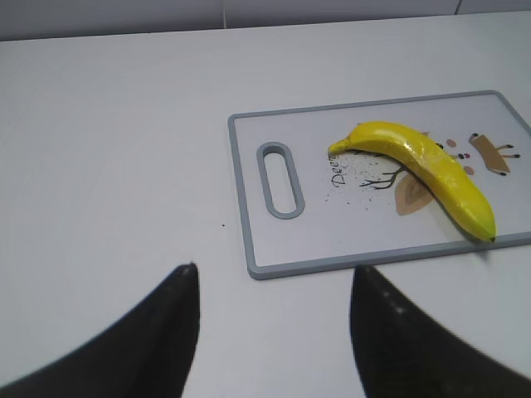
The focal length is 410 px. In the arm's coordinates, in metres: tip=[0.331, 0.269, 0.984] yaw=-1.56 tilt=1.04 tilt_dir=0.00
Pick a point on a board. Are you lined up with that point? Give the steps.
Board: at (362, 211)
Spot straight below the gripper: below the image
Gap right in the image ≈ 0.098 m
Gap up in the image ≈ 0.192 m
Image right, in the arm's axes = (cos(yaw), sin(yaw)) = (cos(-1.56), sin(-1.56)) = (0.011, -1.000)
Image up, in the arm's axes = (-sin(yaw), cos(yaw)) = (1.000, 0.011)
Move = gap right × image right + gap up × image up = 0.098 × (0.011, -1.000) + 0.192 × (1.000, 0.011) = (0.193, -0.096) m
Target = tip + move = (0.331, 0.269) + (0.193, -0.096) = (0.524, 0.173) m
Length of the move = √(0.193² + (-0.096)²) = 0.216 m
Lined up (within 0.02 m)? 0.216 ≥ 0.02, so no
